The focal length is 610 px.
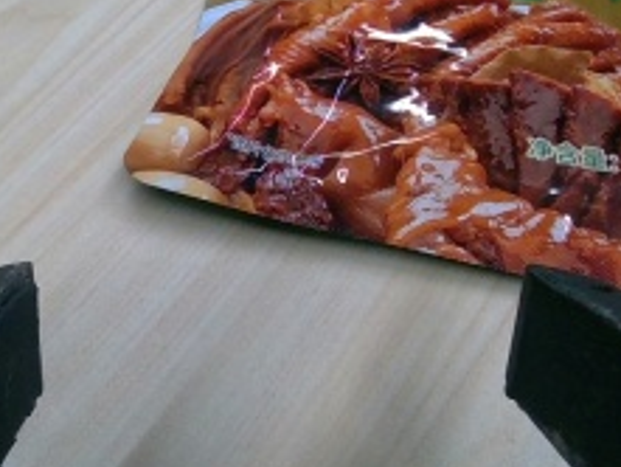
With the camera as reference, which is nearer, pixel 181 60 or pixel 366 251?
pixel 366 251

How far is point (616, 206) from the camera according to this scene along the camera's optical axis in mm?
158

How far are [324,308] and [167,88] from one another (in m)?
0.08

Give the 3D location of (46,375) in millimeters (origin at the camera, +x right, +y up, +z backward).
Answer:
(-58, -31, -125)

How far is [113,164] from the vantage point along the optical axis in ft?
0.53

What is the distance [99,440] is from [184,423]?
0.058ft

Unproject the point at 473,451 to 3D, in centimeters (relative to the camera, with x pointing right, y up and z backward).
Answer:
(3.3, -4.5, -12.9)

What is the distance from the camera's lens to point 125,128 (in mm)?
169

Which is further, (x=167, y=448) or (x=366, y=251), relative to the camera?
(x=366, y=251)

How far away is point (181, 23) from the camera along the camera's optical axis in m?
0.20

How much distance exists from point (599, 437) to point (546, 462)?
0.05 meters

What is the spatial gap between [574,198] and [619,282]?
2.3cm

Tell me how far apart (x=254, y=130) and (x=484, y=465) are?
96 mm

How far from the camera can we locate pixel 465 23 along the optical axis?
189 mm

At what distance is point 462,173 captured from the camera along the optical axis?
0.16 metres

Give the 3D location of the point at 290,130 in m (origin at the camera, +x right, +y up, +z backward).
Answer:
(-0.006, 0.027, -0.163)

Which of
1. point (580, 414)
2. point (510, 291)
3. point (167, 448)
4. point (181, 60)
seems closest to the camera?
point (580, 414)

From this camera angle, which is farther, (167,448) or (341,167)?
(341,167)

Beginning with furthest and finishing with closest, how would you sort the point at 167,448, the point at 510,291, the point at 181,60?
the point at 181,60
the point at 510,291
the point at 167,448

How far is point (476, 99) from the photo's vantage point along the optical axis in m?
0.17

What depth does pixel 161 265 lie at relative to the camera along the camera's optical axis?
14.5 centimetres

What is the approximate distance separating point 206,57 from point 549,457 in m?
0.14

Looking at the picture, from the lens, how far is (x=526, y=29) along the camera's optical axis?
7.40 inches
